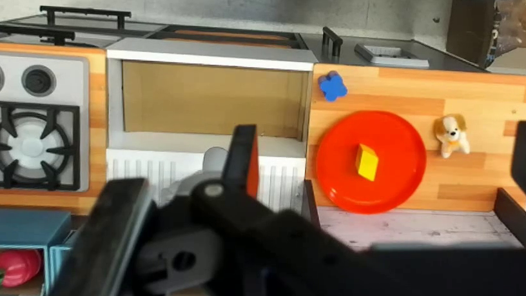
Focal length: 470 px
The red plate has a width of 18 centimetres.
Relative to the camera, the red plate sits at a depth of 77 centimetres.
